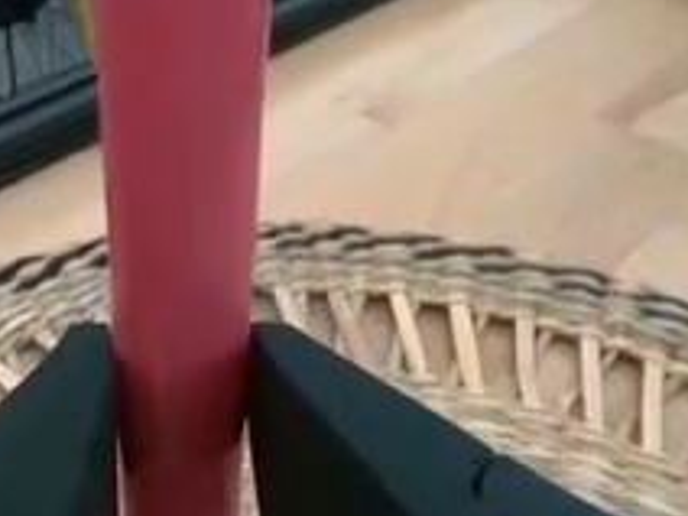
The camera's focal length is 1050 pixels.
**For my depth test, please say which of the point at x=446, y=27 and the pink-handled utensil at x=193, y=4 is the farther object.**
The point at x=446, y=27 lies farther out.

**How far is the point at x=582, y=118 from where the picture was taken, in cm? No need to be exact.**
About 43 centimetres from the camera.

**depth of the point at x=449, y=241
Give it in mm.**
Looks like 343 millimetres.

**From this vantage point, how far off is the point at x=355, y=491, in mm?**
It's 79 millimetres away.

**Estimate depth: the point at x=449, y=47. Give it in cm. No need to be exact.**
Somewhere near 46 centimetres.

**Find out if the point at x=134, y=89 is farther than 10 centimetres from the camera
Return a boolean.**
false

